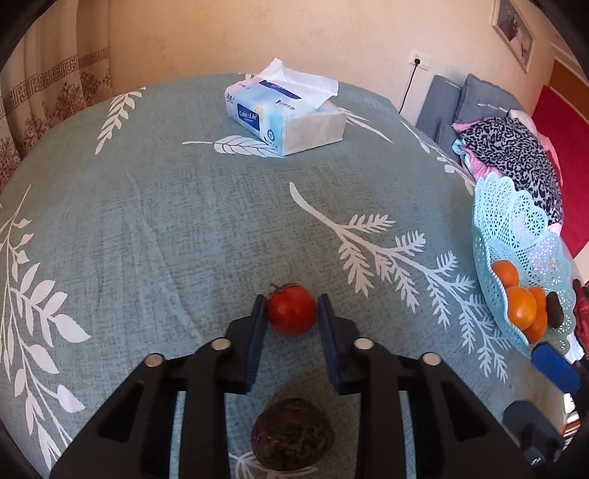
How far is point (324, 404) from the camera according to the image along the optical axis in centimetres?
9.9

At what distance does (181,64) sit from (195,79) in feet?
2.04

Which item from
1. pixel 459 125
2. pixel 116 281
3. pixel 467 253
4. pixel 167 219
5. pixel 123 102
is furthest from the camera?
pixel 459 125

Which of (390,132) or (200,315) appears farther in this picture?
(390,132)

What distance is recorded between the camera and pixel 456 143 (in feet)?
3.31

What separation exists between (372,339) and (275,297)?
0.07 m

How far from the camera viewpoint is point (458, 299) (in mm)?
149

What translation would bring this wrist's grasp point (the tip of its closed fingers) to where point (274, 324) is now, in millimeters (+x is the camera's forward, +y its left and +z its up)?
(-16, 9, -8)

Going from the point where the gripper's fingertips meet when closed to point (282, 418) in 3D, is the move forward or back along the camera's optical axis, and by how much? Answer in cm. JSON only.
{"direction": "back", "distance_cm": 5.1}

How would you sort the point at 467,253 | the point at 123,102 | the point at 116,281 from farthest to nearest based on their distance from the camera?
1. the point at 123,102
2. the point at 467,253
3. the point at 116,281

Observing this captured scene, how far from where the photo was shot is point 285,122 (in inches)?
7.20

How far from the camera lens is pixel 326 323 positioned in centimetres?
9.6

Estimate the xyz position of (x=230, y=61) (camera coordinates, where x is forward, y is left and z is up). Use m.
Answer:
(0.682, 0.253, 0.743)

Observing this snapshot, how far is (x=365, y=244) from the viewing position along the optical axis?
6.50 inches

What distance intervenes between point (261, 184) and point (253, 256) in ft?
0.23

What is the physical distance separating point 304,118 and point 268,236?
0.399ft

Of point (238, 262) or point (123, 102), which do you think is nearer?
point (238, 262)

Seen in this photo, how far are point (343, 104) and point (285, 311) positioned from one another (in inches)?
14.24

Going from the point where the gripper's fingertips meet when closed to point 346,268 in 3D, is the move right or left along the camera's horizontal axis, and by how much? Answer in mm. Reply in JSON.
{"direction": "right", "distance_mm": 37}

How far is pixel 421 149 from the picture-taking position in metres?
0.29

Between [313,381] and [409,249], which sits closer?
[313,381]

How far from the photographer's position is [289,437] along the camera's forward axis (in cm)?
7.2

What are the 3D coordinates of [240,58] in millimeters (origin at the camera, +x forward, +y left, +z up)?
(685, 213, 758)

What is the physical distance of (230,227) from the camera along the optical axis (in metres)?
0.15

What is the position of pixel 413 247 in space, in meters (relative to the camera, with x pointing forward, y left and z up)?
(0.173, -0.103, -0.003)

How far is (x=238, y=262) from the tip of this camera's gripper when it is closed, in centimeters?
4.3

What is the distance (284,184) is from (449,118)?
154.1 cm
